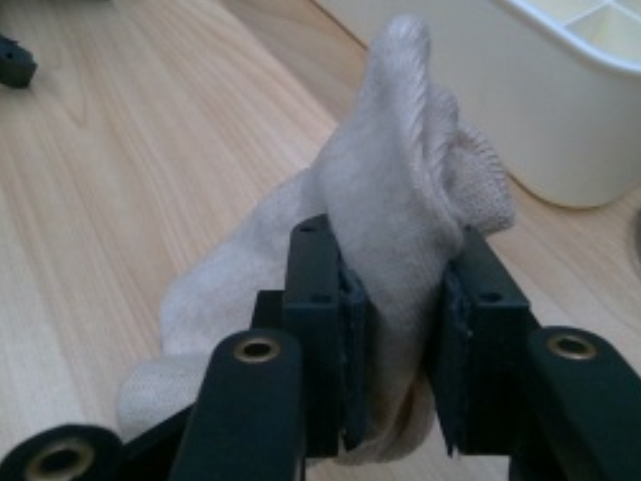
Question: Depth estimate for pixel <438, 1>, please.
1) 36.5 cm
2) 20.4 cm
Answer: 2

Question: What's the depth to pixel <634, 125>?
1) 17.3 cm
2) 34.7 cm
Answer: 1

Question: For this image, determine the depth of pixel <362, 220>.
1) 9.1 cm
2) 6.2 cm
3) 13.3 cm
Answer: 1

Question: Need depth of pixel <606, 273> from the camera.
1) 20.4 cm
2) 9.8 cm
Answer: 1

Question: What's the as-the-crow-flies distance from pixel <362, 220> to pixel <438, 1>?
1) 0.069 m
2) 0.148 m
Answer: 2

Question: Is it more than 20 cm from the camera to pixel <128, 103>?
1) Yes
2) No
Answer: 1

